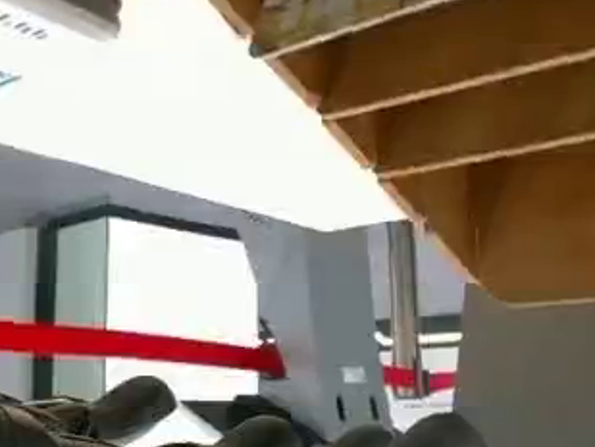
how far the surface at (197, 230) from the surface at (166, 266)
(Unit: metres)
0.275
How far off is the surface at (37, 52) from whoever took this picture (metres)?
0.333
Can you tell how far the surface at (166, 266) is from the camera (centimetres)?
403.2
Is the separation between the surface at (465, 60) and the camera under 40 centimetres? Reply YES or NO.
YES
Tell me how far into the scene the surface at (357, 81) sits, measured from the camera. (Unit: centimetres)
19.5
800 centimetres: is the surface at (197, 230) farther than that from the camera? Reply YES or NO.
NO
